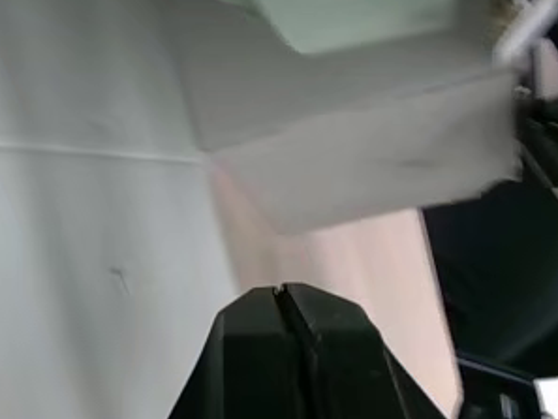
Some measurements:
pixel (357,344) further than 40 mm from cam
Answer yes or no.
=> Yes
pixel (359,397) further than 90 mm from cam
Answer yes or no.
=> No
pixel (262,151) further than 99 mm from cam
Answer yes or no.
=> Yes
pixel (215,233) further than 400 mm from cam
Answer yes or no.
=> No
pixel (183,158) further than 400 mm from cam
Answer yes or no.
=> No
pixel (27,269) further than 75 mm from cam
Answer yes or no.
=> Yes
